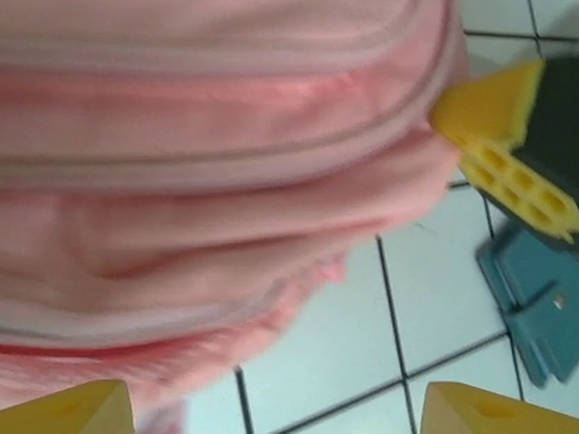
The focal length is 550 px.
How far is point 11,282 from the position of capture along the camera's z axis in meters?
0.147

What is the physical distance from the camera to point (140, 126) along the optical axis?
156 mm

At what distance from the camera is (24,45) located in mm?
141

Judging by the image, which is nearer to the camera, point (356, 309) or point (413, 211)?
point (413, 211)

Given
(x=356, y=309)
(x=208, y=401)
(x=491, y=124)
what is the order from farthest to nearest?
1. (x=356, y=309)
2. (x=208, y=401)
3. (x=491, y=124)

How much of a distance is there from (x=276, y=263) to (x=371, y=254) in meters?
0.137

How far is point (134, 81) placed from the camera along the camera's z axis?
15.6cm

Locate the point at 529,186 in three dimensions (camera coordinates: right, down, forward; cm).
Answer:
(8.1, -1.0, 18.9)

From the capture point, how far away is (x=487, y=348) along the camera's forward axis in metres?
0.351

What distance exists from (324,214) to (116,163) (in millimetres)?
66

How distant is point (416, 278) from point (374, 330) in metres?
0.044

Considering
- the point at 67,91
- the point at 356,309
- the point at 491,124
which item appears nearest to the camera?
the point at 67,91

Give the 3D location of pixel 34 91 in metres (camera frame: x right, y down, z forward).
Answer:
(-0.070, -0.034, 0.147)

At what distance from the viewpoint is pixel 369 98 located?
189mm

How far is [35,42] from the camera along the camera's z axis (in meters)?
0.142

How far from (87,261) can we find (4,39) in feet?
0.207

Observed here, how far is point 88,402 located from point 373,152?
0.419ft

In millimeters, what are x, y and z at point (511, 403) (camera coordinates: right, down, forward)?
(32, 27, 82)

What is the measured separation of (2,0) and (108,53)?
29 mm

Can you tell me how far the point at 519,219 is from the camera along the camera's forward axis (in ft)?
0.699

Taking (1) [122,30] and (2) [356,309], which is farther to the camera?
(2) [356,309]

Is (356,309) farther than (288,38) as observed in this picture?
Yes

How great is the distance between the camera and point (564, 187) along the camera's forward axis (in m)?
0.172
